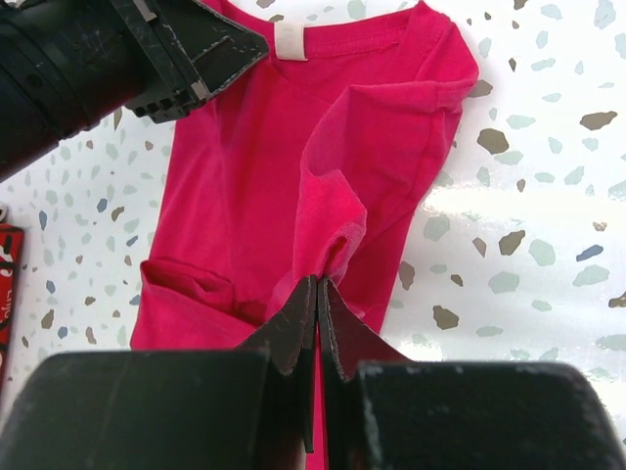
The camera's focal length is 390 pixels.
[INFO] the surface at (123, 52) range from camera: 19.6 cm
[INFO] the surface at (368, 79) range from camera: 29.0 cm
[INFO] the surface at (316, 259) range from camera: 14.9 cm
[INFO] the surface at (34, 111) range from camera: 17.6 cm
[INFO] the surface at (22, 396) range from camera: 3.2 cm
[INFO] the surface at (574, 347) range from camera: 24.6 cm
